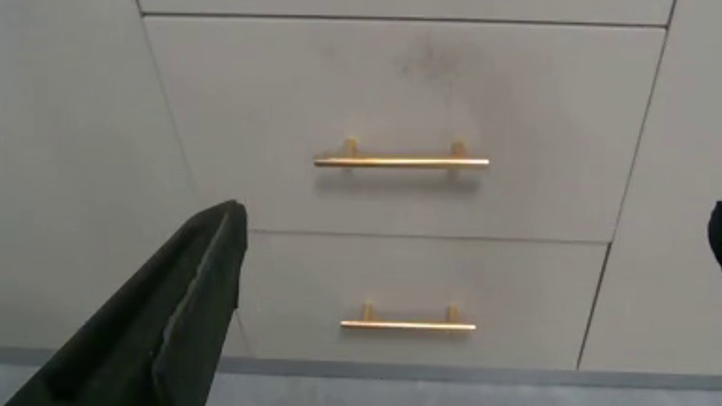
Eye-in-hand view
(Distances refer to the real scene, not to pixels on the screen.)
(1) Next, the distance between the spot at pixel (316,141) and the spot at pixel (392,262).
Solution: about 16.1 cm
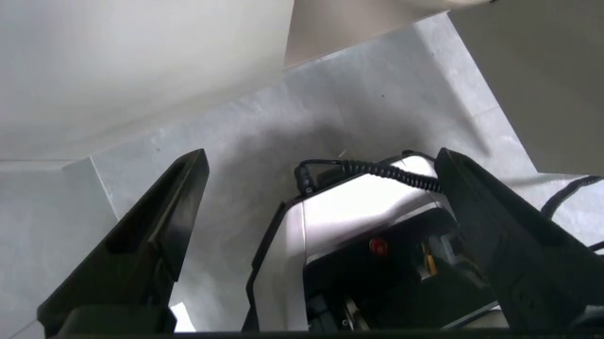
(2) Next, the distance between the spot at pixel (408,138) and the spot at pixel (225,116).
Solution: about 44.3 cm
